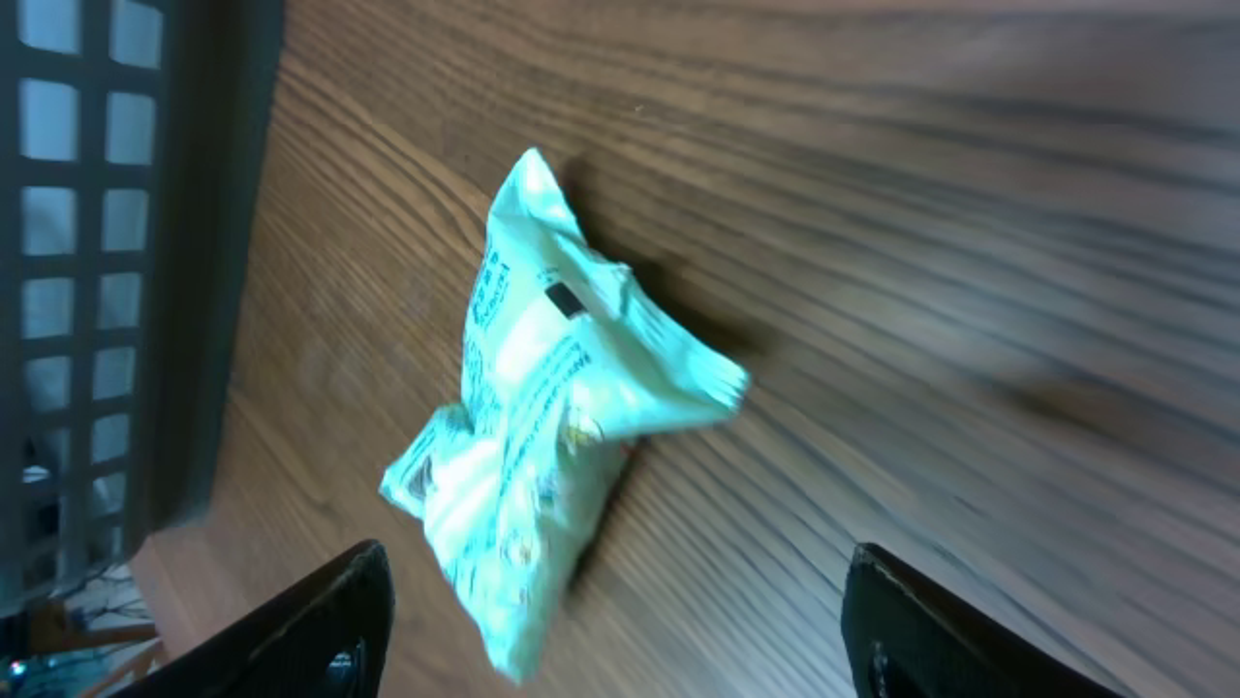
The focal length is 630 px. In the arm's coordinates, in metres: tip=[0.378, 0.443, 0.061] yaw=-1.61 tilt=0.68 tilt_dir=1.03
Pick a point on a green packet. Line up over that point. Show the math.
Green packet: pixel (588, 375)
Spot straight below the gripper: (779, 465)
Error right in the image: about -0.025 m
Error up in the image: about 0.025 m
Image right, in the arm's axes = (cos(yaw), sin(yaw)) = (cos(-1.61), sin(-1.61)) = (-0.039, -0.999)
Image up, in the arm's axes = (-sin(yaw), cos(yaw)) = (0.999, -0.039)
Move = error right * image right + error up * image up = -0.025 * (-0.039, -0.999) + 0.025 * (0.999, -0.039) = (0.026, 0.024) m
Goal = tip + move = (0.378, 0.443) + (0.026, 0.024) = (0.404, 0.467) m
Distance to move = sqrt(0.026^2 + 0.024^2) = 0.035 m
Lined up before the move (within 0.02 m)? 0.035 >= 0.02, so no
